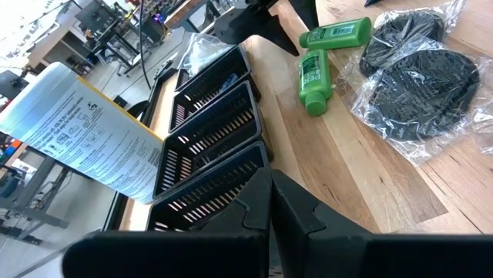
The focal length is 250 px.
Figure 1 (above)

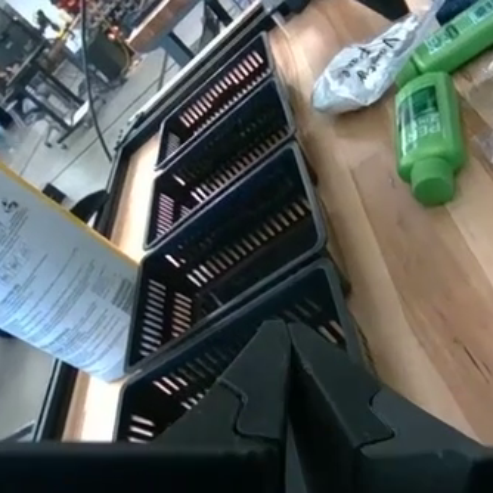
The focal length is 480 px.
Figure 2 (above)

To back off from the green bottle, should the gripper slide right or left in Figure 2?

Left.

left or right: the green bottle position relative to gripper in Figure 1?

Right.

